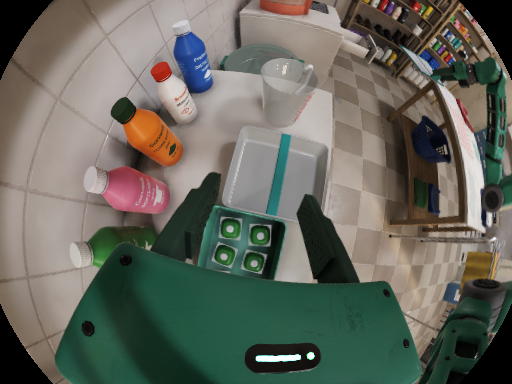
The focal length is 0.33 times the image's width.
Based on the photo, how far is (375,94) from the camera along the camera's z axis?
1.401m

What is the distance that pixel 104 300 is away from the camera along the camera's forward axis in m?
0.023

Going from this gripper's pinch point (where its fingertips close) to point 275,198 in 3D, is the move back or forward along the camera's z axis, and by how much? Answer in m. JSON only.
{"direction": "forward", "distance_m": 0.159}

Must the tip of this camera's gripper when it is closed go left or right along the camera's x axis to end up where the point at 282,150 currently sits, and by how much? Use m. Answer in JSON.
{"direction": "right", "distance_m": 0.047}

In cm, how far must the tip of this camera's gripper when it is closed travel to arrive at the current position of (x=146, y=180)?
24.3

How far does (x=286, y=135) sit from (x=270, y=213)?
0.524 ft

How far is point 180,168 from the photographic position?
1.238ft

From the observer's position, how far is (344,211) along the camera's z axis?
1175 millimetres

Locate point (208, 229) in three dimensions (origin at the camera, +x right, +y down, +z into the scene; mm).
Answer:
(-95, 75, 320)

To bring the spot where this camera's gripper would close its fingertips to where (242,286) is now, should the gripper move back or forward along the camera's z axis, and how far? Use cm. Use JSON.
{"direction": "back", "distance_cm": 10.4}

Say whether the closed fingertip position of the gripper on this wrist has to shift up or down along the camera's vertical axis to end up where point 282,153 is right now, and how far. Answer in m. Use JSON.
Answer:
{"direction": "up", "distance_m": 0.075}

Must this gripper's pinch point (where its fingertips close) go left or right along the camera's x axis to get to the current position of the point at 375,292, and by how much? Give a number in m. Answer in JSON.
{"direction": "right", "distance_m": 0.042}

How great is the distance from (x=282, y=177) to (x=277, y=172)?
13 millimetres

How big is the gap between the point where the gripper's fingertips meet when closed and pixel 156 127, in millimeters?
238

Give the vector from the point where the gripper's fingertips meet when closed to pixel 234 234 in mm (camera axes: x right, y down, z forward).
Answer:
(-48, 87, 188)

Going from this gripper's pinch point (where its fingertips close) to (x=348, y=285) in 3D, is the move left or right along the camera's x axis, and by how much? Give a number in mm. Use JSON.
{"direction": "right", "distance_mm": 29}

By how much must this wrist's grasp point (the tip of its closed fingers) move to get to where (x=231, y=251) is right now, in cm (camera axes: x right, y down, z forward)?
(-5.5, 12.3, 18.5)

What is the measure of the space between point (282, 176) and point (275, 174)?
0.045 feet

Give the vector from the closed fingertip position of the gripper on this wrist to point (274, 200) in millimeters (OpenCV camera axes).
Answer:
(29, 16, 158)

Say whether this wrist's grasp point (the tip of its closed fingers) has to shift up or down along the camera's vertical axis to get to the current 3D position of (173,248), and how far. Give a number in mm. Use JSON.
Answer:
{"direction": "down", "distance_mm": 23}
